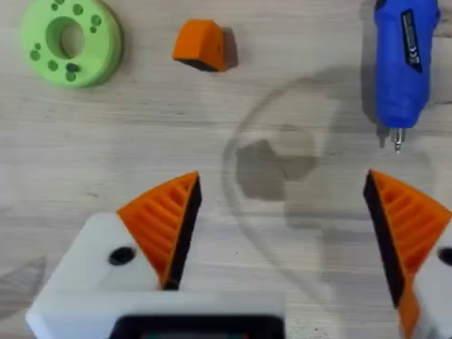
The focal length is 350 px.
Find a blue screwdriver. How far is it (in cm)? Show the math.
Position in the image: (405, 56)
Endpoints: (376, 75), (429, 75)
Size in the image = 429 - 376 = 53 px
Actual size ≈ 4.4 cm
Depth = focal length * actual size / size in the image = 350 * 4.4 / 53 = 29.1 cm
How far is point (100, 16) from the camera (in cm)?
31.4
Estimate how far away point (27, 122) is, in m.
0.353
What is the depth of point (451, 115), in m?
0.332
